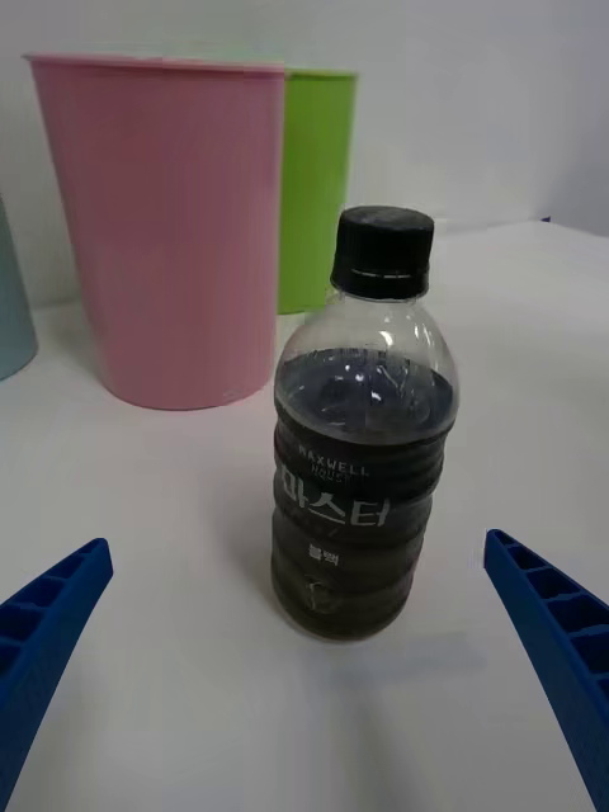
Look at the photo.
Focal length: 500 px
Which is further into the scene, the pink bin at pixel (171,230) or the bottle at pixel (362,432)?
The pink bin.

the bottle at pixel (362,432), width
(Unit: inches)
Roughly 2.5 in.

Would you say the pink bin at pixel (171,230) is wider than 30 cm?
No.

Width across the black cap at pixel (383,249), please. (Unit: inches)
Roughly 1.1 in.

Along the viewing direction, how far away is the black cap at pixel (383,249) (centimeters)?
Roughly 14.5 cm.

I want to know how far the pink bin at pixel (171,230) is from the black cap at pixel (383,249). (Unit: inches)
Roughly 8.1 in.

